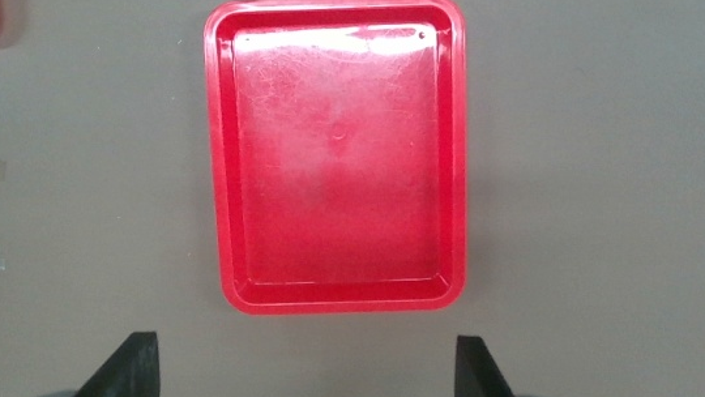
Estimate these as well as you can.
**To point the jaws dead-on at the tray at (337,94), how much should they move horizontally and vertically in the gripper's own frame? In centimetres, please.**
0.6 cm to the right, 8.8 cm up

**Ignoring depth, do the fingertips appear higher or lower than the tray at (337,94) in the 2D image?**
lower

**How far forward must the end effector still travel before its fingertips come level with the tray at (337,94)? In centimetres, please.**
about 39.3 cm

